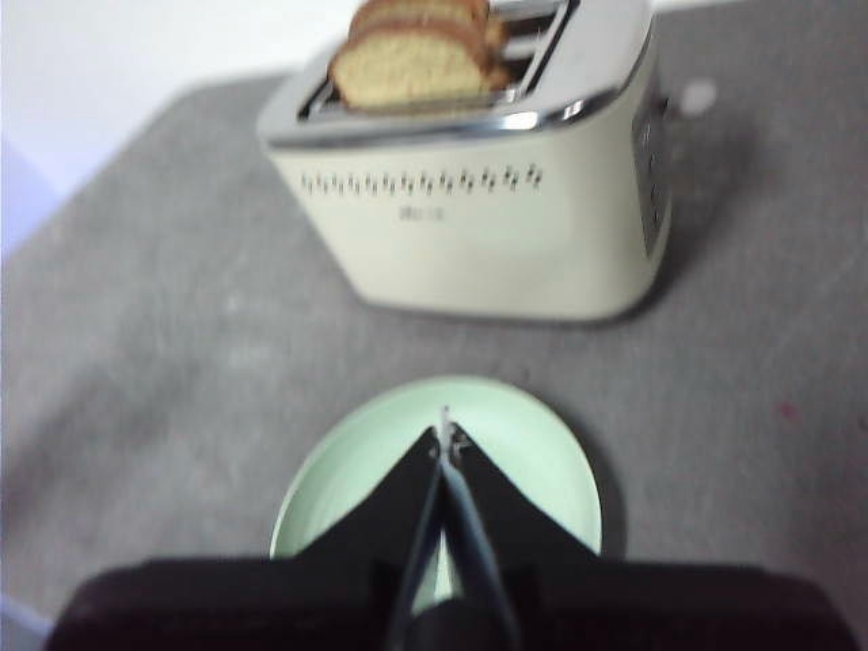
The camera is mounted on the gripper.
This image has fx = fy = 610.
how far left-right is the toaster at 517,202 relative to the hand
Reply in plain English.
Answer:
Probably 42 millimeters right.
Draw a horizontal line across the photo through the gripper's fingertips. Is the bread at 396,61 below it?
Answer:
No.
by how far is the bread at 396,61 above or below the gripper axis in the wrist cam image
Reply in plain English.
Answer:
Go 86 millimeters up.
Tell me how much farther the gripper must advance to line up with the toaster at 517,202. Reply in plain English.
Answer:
235 millimeters ahead.
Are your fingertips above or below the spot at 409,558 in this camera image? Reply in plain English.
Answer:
In the camera image, the fingertips are above the spot at 409,558.
